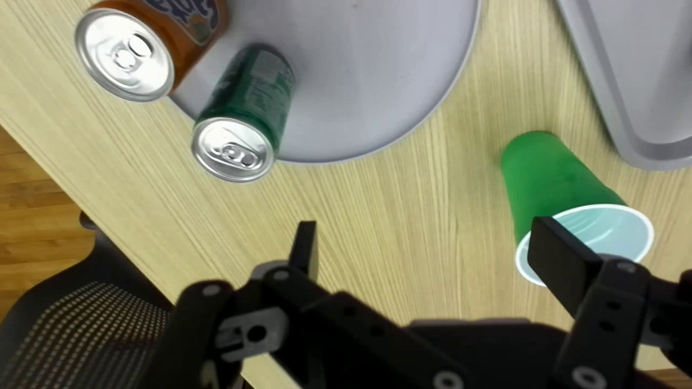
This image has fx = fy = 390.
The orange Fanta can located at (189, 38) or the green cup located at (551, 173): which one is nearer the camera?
the orange Fanta can
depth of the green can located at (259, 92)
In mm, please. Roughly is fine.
around 266mm
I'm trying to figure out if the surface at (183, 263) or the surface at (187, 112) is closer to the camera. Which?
the surface at (187, 112)
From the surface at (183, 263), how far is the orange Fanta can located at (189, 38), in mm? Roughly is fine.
around 349mm
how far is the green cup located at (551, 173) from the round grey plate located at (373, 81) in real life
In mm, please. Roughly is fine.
around 160mm
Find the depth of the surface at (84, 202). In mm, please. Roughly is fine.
around 439mm
